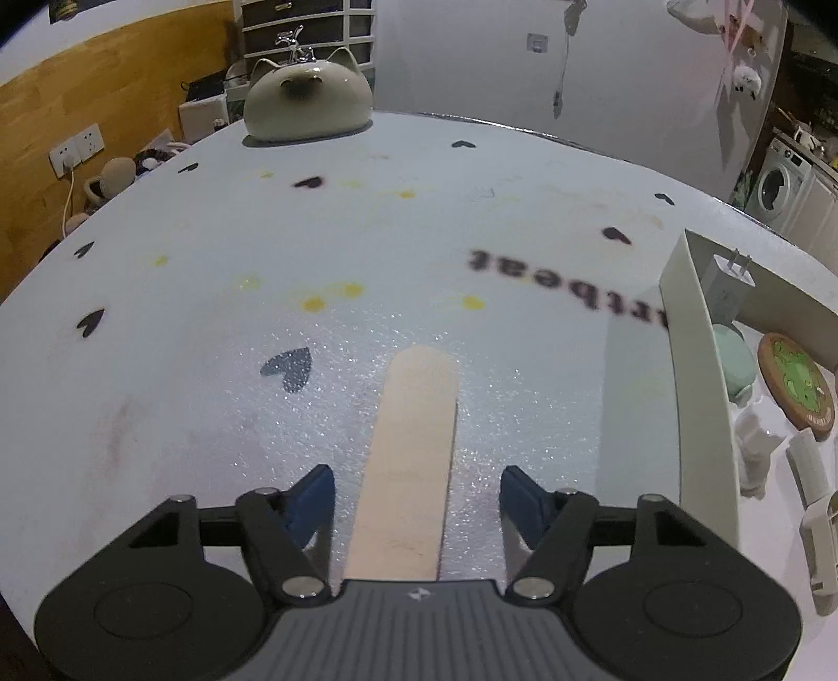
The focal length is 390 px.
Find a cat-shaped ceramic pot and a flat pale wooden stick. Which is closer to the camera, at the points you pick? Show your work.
Cat-shaped ceramic pot: at (308, 102), depth ≈ 37.3 cm
Flat pale wooden stick: at (411, 461), depth ≈ 15.7 cm
Depths: 15.7 < 37.3
Answer: flat pale wooden stick
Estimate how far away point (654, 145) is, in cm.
78.9
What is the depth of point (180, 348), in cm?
20.6
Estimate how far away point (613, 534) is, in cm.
8.6
